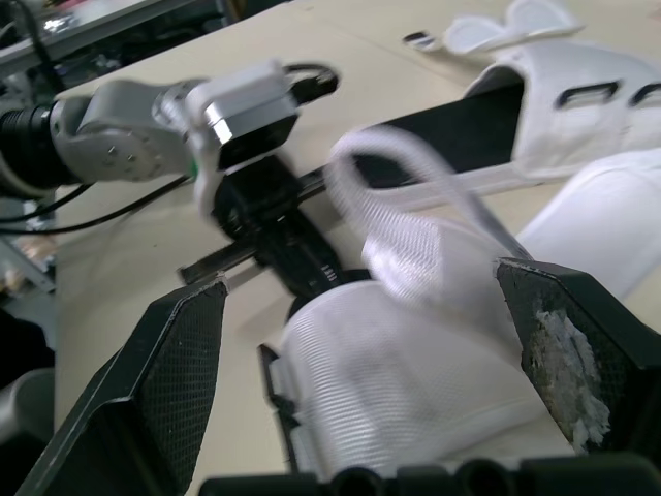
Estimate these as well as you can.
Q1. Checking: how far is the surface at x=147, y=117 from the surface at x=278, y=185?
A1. 11.2 cm

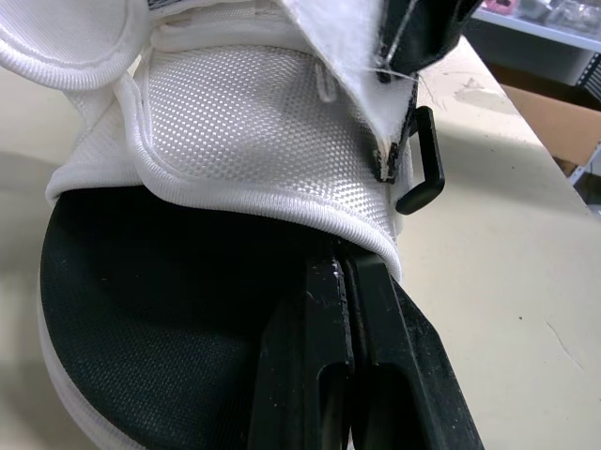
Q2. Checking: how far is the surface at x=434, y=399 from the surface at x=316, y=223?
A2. 3.7 cm

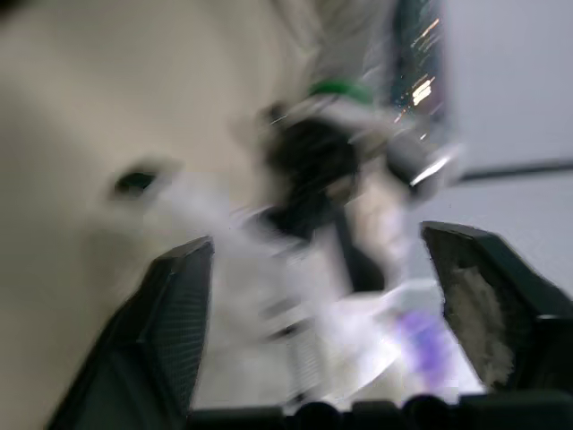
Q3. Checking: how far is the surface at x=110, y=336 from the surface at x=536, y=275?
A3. 8.1 cm

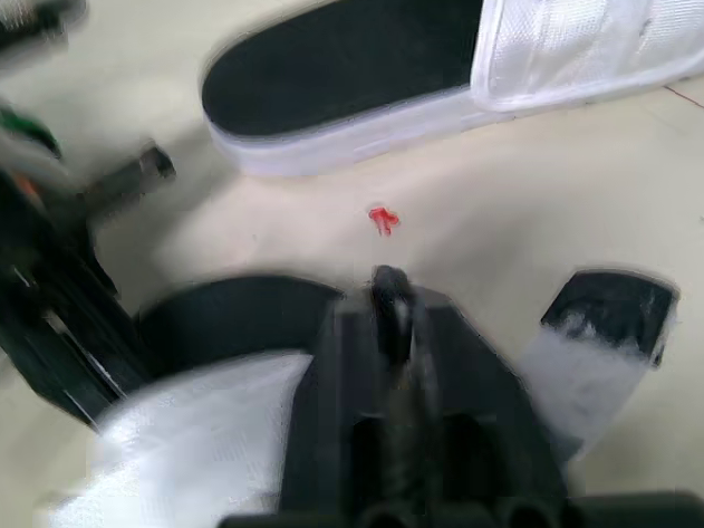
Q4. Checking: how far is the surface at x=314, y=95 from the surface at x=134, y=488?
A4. 14.3 cm

